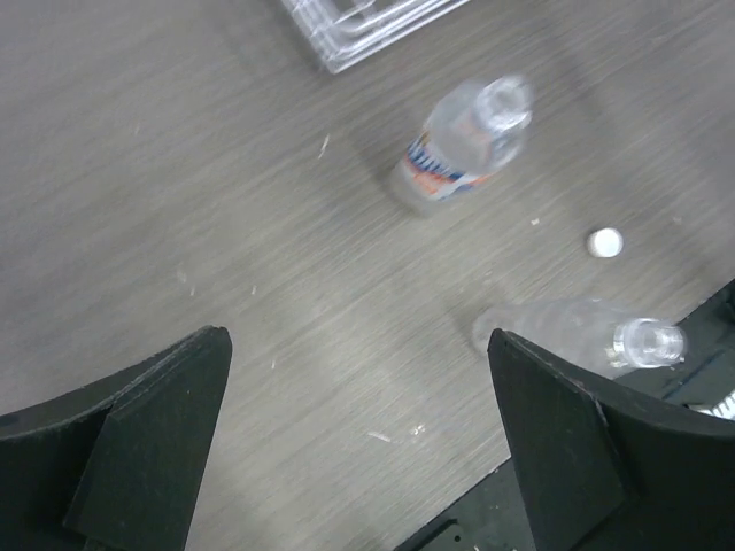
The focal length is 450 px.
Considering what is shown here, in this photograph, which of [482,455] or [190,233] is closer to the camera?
[190,233]

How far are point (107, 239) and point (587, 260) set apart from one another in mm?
492

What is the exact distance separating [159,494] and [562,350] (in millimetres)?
303

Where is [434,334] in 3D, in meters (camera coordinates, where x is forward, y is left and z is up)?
(0.461, -0.067, -0.058)

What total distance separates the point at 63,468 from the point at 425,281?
0.410m

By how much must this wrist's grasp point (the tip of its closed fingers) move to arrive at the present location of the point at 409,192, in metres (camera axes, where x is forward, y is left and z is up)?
(0.272, -0.041, 0.098)

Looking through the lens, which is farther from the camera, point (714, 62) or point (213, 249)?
point (714, 62)

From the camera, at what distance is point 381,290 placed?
0.453 metres

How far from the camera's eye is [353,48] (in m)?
0.451

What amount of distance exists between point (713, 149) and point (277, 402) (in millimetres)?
591

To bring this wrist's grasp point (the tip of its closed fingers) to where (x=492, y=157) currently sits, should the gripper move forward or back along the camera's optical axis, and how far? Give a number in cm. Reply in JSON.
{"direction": "forward", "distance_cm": 17.1}

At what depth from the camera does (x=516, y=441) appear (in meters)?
0.123

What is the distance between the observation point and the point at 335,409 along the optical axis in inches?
17.19

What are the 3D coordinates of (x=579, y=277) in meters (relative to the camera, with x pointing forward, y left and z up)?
(0.498, -0.234, 0.001)

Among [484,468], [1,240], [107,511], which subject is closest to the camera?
[107,511]

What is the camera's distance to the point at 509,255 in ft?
1.584

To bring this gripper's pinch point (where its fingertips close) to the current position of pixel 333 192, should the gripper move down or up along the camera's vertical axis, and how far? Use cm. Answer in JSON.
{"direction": "up", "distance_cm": 10.4}

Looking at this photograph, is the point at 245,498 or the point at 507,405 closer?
the point at 507,405

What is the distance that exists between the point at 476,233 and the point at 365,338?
0.161 metres

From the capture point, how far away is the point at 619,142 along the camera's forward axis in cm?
52.0

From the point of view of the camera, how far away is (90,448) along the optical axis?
0.073 meters

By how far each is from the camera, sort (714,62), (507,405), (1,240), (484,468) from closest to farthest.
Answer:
(507,405), (1,240), (484,468), (714,62)

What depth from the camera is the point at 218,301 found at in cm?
42.3

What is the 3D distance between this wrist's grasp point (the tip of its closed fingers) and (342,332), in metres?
0.297

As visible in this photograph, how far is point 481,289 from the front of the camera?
0.474 m

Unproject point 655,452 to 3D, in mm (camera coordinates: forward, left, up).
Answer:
(65, -42, -25)

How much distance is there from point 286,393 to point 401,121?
11.75 inches
